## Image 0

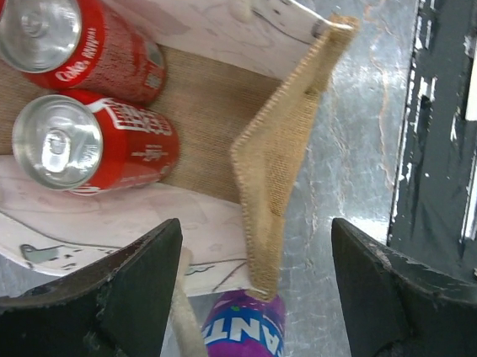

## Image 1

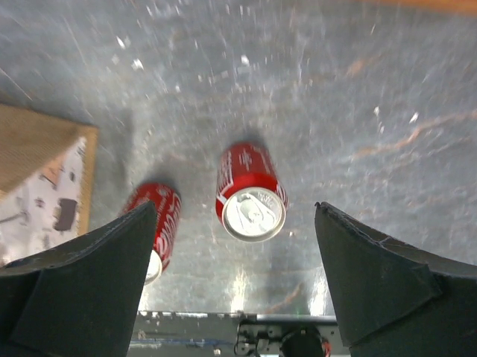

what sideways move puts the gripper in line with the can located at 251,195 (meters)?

0.013 right

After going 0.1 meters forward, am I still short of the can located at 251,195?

No.

